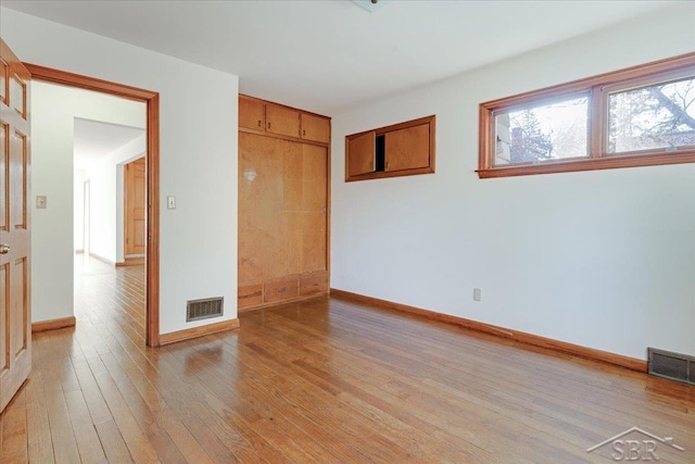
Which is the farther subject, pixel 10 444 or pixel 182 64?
pixel 182 64

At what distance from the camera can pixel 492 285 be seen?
336cm

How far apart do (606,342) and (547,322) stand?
0.42m

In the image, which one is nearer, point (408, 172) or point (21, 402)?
point (21, 402)

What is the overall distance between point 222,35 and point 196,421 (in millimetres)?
2695

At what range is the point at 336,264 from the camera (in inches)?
197

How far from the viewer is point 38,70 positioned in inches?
97.1

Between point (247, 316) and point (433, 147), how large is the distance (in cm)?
282

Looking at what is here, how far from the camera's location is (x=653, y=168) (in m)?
2.47

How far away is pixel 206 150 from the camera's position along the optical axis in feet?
10.8

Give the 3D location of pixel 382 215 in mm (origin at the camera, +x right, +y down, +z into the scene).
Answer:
(447, -206, 4371)

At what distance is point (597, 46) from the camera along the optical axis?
8.84 feet

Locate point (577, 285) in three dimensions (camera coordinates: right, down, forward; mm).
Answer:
(1890, 438, 2840)

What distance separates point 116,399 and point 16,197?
1.42 metres

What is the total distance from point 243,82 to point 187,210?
151 centimetres

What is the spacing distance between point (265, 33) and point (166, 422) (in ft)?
8.91

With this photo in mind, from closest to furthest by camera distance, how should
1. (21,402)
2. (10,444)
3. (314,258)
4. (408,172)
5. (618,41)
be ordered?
(10,444)
(21,402)
(618,41)
(408,172)
(314,258)

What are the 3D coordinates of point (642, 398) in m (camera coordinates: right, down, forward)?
(1.85, 1.04, 2.16)

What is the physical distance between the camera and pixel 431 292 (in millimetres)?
3865

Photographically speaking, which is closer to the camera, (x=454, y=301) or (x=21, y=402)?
(x=21, y=402)

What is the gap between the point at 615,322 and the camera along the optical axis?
266 cm

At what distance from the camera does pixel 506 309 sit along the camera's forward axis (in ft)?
10.7

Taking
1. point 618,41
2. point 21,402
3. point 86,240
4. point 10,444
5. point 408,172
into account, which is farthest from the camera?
point 86,240
